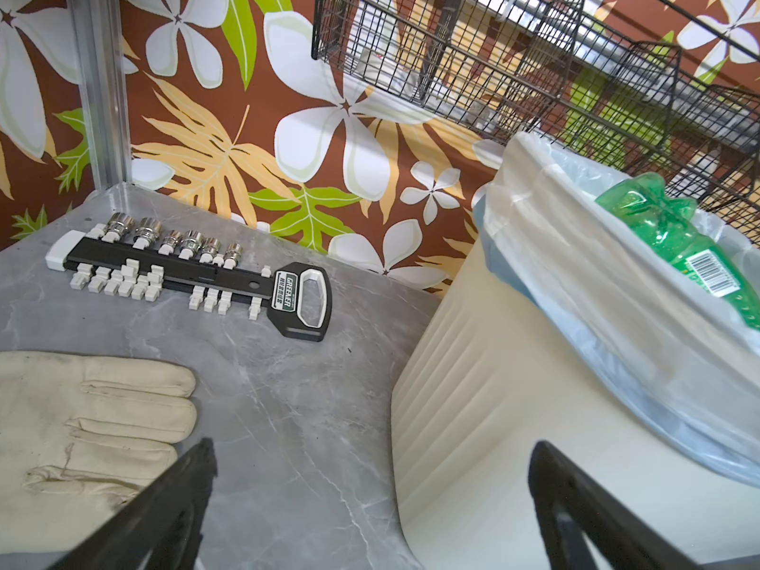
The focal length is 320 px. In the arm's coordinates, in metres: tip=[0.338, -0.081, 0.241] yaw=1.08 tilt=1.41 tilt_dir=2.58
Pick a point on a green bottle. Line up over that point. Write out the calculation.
Green bottle: pixel (658, 216)
Going straight down, the gripper lands: below the image
Gap right in the image ≈ 0.181 m
Gap up in the image ≈ 0.147 m
Image right, in the arm's axes = (cos(yaw), sin(yaw)) = (cos(1.08), sin(1.08)) = (0.471, 0.882)
Image up, in the arm's axes = (-sin(yaw), cos(yaw)) = (-0.882, 0.471)
Move = gap right × image right + gap up × image up = 0.181 × (0.471, 0.882) + 0.147 × (-0.882, 0.471) = (-0.044, 0.229) m
Target = tip + move = (0.338, -0.081) + (-0.044, 0.229) = (0.294, 0.148) m
Distance to move = √((-0.044)² + 0.229²) = 0.233 m
Lined up already (within 0.02 m)? 0.233 ≥ 0.02, so no
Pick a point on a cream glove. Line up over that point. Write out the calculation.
Cream glove: pixel (47, 434)
Going straight down, the gripper lands: below the image
Gap right in the image ≈ -0.173 m
Gap up in the image ≈ 0.087 m
Image right, in the arm's axes = (cos(yaw), sin(yaw)) = (cos(1.08), sin(1.08)) = (0.471, 0.882)
Image up, in the arm's axes = (-sin(yaw), cos(yaw)) = (-0.882, 0.471)
Move = gap right × image right + gap up × image up = -0.173 × (0.471, 0.882) + 0.087 × (-0.882, 0.471) = (-0.158, -0.112) m
Target = tip + move = (0.338, -0.081) + (-0.158, -0.112) = (0.180, -0.193) m
Distance to move = √((-0.158)² + (-0.112)²) = 0.194 m
Lined up already (within 0.02 m)? 0.194 ≥ 0.02, so no
